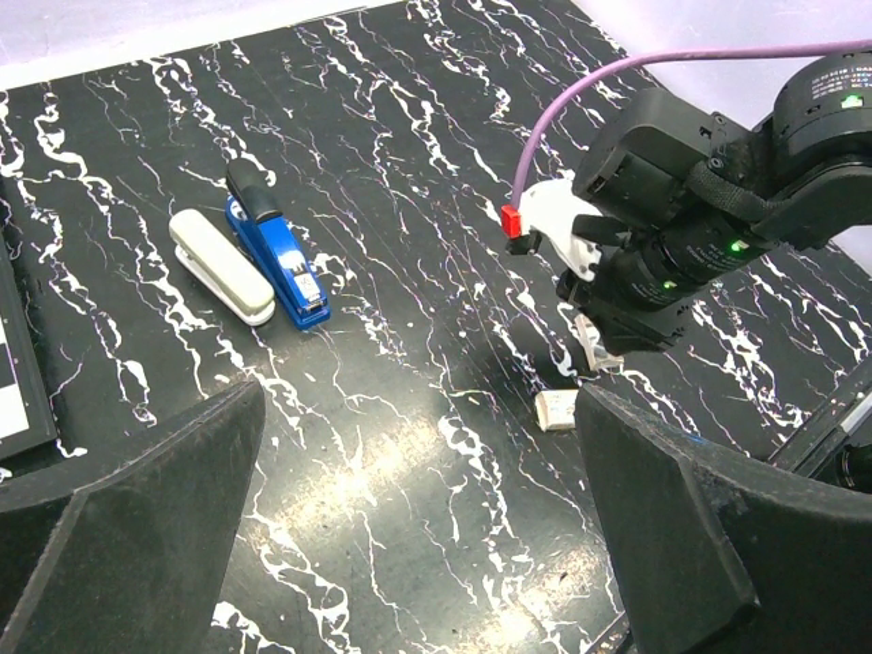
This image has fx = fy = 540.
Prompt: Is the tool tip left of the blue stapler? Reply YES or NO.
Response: NO.

